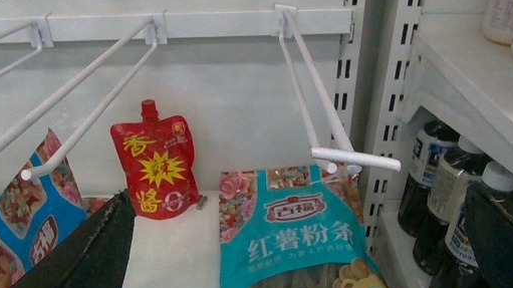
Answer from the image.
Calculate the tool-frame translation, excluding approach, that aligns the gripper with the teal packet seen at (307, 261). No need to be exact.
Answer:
2 in to the right / 11 in down
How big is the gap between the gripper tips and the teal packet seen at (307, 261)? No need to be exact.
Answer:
approx. 14 in
